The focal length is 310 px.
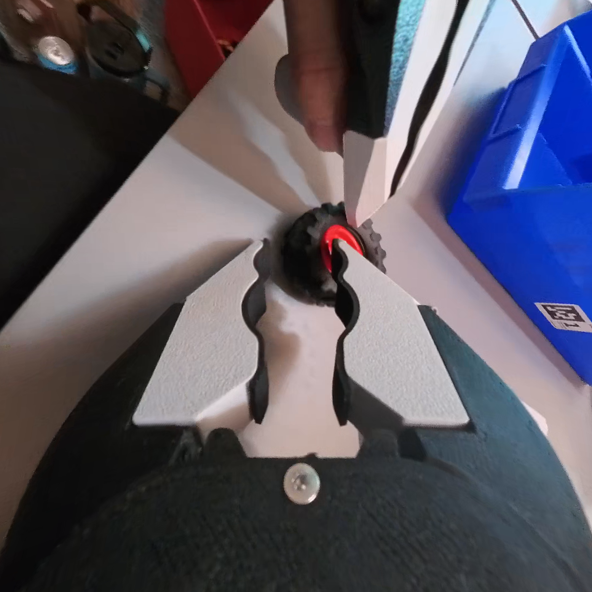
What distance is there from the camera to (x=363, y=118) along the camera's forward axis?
0.093 m

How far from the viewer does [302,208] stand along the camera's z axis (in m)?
0.174

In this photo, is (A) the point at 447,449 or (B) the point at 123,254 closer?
(A) the point at 447,449

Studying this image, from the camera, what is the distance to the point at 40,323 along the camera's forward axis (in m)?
0.120

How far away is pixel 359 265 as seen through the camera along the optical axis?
4.35 inches

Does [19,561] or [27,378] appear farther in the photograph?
[27,378]

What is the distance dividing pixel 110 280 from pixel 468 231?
235mm

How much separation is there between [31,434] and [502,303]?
1.034ft

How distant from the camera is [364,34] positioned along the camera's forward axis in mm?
70

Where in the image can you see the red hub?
(339, 236)

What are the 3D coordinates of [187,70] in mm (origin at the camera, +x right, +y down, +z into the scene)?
(-277, -587, 741)

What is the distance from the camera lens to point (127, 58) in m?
0.523

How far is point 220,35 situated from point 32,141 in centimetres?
97.9

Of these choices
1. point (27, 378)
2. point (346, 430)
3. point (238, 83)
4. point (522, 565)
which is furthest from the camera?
point (346, 430)

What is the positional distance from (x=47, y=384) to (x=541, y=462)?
0.152 meters

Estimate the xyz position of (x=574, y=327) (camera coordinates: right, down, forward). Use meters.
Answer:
(0.235, 0.024, 0.256)

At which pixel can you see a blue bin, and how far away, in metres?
(568, 220), 0.171 metres

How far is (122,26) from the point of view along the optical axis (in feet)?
1.689

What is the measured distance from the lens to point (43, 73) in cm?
18.8
